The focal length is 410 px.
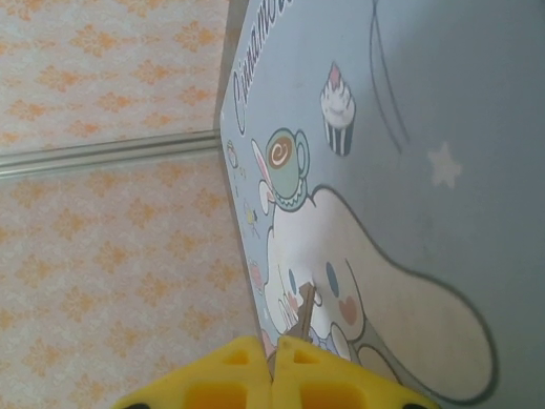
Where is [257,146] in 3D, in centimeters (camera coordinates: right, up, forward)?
(-0.6, 2.3, 16.7)

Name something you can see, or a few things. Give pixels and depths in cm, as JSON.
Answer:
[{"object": "pastel-blue tin", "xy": [481, 82], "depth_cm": 5.8}, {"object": "cartoon dog", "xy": [375, 271], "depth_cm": 9.3}]

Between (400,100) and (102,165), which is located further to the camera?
(102,165)

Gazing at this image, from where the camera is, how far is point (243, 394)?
2.77 inches

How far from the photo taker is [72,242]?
720 mm

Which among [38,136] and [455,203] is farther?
[38,136]

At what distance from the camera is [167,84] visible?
62.6cm

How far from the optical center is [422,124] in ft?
0.232

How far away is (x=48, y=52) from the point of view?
0.508 m

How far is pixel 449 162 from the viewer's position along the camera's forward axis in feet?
0.215

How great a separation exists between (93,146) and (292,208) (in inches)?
27.64

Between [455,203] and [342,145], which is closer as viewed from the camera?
[455,203]

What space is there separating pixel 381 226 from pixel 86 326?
2.333ft

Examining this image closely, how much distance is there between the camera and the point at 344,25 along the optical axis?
0.292ft

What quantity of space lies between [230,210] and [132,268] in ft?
0.671

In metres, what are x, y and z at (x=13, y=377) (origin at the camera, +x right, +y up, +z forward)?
(-0.407, -0.272, 0.642)

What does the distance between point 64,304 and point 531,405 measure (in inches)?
29.59

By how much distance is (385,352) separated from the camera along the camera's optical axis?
0.093m
